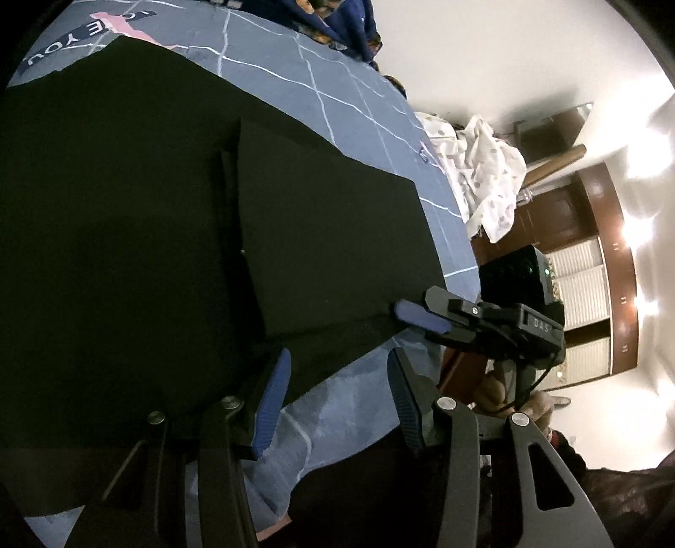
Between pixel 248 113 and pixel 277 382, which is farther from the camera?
pixel 248 113

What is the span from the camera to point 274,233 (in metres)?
0.14

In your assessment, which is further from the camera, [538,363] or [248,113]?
[538,363]

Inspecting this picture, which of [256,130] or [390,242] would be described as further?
[390,242]

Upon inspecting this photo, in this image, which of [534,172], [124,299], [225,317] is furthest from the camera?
[534,172]

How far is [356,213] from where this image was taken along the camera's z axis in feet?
0.67

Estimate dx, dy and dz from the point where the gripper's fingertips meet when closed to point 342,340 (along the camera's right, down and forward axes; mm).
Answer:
(3, 2, 35)

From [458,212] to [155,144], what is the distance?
0.62 meters

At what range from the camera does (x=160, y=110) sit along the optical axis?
9.0cm

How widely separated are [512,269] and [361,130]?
0.24 metres

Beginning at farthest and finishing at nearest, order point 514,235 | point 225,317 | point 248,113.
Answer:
point 514,235, point 248,113, point 225,317

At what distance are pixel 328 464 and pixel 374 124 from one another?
40.8 cm

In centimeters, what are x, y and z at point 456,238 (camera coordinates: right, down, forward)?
(24.1, -9.4, 48.3)

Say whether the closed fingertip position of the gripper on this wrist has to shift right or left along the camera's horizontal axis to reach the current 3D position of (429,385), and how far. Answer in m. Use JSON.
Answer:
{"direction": "right", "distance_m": 0.034}

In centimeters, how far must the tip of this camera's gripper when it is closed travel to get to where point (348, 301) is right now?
5.1

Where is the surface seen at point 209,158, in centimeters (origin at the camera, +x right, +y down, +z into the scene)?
(-7.0, -6.9, 11.6)

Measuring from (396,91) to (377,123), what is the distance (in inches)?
14.28

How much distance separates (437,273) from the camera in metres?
0.29

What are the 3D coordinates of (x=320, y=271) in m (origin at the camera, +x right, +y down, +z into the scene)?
(-0.011, -0.008, 0.159)

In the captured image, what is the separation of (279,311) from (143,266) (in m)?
0.07

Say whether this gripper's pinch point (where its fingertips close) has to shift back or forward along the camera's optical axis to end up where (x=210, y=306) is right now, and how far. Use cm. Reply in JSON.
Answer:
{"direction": "back", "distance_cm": 2.4}

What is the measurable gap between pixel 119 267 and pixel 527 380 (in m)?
0.31

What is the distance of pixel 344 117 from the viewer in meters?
0.27

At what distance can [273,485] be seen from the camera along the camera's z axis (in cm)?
10.3

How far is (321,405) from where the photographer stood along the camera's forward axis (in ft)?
0.46

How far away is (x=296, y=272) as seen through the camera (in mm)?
144

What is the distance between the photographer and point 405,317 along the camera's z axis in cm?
21.5
